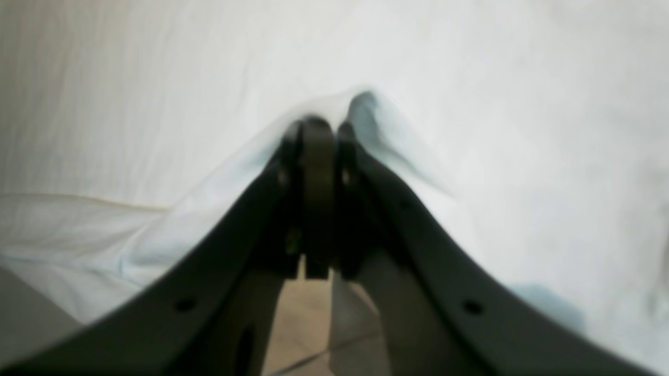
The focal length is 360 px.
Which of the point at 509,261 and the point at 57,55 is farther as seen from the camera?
the point at 57,55

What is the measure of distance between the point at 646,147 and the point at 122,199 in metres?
0.308

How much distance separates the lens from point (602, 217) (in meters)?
0.141

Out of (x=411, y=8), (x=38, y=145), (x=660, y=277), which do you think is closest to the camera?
(x=660, y=277)

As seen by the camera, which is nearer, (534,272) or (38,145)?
(534,272)

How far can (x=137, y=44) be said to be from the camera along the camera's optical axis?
29.5 cm

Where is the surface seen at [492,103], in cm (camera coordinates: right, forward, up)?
(7.1, 16.3, 3.8)

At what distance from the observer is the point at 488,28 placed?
0.168 metres

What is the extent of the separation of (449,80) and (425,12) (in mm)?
41

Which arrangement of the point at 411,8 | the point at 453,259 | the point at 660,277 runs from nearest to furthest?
the point at 453,259
the point at 660,277
the point at 411,8

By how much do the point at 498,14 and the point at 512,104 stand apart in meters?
0.045

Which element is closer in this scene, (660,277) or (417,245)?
(417,245)

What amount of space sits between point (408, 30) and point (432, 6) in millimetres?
16

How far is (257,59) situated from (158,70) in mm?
99

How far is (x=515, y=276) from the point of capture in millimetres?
153

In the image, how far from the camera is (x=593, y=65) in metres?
0.147

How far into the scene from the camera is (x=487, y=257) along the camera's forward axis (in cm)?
15.8

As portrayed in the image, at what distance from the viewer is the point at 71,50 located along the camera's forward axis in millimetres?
344

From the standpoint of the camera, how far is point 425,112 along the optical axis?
0.176m

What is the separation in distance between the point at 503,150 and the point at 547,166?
0.018 meters

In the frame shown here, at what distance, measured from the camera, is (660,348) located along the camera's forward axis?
0.425 feet

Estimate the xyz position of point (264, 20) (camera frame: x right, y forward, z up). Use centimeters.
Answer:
(-4.6, 23.4, 11.0)

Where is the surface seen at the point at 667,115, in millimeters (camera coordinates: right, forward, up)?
(124, 135, 27)
